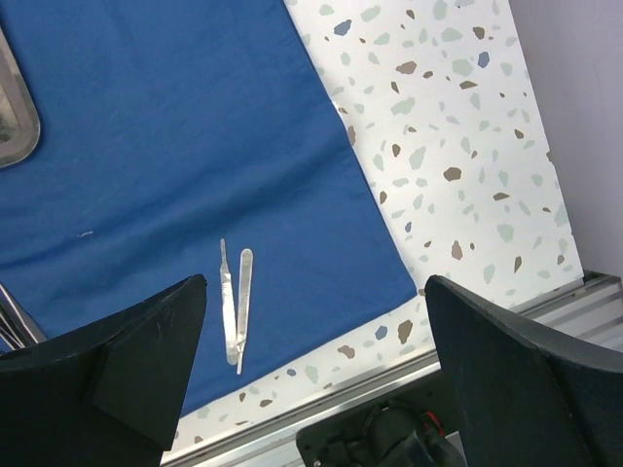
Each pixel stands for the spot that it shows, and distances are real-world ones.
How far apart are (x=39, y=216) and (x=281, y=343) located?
0.25m

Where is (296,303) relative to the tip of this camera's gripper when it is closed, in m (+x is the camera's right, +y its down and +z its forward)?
(-0.021, 0.045, 0.230)

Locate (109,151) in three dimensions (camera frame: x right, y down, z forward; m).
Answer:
(-0.189, -0.080, 0.342)

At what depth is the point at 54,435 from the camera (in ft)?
0.22

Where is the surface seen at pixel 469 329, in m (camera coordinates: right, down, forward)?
(0.042, 0.025, 0.107)

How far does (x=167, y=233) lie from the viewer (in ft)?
1.12

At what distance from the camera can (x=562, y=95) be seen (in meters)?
0.39

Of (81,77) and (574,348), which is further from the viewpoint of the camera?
(81,77)

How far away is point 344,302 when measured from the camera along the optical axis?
1.258 feet

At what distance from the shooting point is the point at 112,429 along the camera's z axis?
0.08 meters

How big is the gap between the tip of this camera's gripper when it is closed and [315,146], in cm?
21.7

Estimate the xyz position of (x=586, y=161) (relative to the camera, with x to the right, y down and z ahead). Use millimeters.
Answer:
(281, -83, 398)

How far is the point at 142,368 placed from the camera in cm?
9.6

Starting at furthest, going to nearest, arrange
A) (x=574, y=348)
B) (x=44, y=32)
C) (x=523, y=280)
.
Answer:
1. (x=523, y=280)
2. (x=44, y=32)
3. (x=574, y=348)

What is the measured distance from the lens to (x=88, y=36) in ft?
1.08

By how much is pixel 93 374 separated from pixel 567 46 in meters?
0.46

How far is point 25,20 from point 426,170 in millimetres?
383

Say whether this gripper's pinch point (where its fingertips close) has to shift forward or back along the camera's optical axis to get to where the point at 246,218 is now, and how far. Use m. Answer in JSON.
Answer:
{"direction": "forward", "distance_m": 0.213}

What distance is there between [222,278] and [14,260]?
184 millimetres

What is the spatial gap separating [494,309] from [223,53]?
33.4cm

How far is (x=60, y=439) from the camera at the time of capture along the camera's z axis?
0.222ft

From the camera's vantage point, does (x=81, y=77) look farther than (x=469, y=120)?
No

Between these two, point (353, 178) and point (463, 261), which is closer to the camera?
point (353, 178)

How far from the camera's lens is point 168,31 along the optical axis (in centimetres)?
33.8

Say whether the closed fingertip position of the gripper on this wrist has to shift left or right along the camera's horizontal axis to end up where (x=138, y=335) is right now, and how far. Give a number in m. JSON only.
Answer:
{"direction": "left", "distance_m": 0.043}

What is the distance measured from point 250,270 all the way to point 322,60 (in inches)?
8.37

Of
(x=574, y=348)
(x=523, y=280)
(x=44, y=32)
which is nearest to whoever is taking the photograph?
(x=574, y=348)
